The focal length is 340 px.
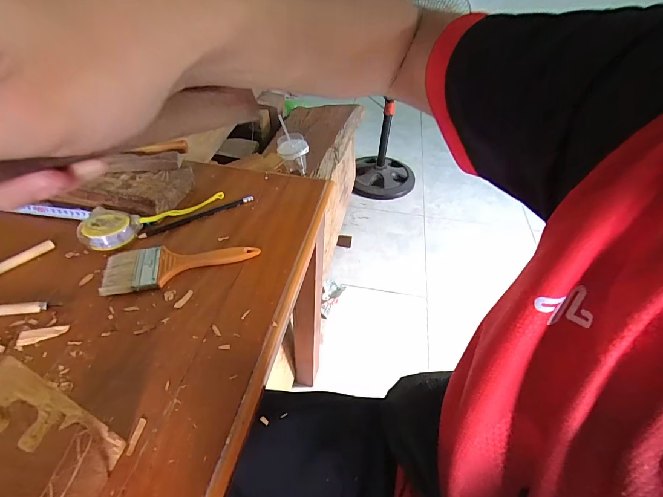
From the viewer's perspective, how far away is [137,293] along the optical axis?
41.1 cm

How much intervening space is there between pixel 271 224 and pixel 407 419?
1.058ft

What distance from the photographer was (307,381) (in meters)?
1.05

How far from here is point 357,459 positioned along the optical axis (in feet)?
1.36

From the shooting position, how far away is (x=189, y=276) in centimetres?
43.1

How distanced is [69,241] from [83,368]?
0.20m

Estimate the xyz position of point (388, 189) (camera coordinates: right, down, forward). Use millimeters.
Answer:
(279, -291, 1676)

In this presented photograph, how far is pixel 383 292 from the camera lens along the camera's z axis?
1316 mm

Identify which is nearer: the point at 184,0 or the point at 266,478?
the point at 184,0

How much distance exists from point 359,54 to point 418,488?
17.23 inches

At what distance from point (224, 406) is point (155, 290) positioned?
175 mm

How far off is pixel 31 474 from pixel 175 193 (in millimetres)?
384

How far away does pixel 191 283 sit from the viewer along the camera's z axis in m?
0.42

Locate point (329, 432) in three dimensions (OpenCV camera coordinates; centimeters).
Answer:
(-0.3, 23.4, 43.3)

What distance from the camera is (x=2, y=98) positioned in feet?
0.33

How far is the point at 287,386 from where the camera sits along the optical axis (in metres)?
0.94

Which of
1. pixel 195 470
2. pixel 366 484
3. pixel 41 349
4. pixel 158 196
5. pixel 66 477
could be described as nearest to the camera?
pixel 66 477

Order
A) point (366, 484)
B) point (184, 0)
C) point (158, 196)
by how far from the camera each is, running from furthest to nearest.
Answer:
point (158, 196)
point (366, 484)
point (184, 0)

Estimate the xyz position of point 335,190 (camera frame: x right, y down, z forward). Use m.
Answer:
(0.015, -0.227, 1.335)

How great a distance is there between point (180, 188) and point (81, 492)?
389 mm

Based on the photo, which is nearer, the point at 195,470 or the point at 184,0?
the point at 184,0

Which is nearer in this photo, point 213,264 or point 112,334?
point 112,334

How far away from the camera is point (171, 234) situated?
48.5 cm
